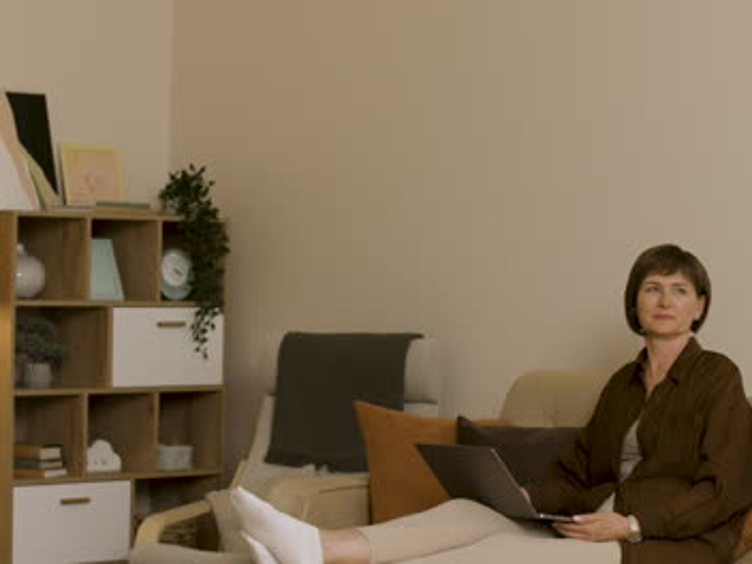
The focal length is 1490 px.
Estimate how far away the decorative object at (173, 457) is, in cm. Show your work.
Edges: (157, 457), (192, 457)
Physical size ≈ 13.5 cm
Apparent size = 192 − 157 = 35 px
Distance = focal length × physical size / apparent size = 1490 × 13.5 / 35 = 574.7 cm
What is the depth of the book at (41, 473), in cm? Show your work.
Edges: (14, 473), (67, 472)
Physical size ≈ 18.9 cm
Apparent size = √((67 − 14)² + (473 − 472)²) = 53 px
Distance = focal length × physical size / apparent size = 1490 × 18.9 / 53 = 531.3 cm
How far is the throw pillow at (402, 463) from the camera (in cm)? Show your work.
Edges: (379, 406), (379, 523)
Physical size ≈ 29.9 cm
Apparent size = 523 − 406 = 117 px
Distance = focal length × physical size / apparent size = 1490 × 29.9 / 117 = 380.8 cm
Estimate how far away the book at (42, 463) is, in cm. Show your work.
Edges: (14, 463), (64, 464)
Physical size ≈ 18.0 cm
Apparent size = √((64 − 14)² + (464 − 463)²) = 50 px
Distance = focal length × physical size / apparent size = 1490 × 18.0 / 50 = 536.4 cm
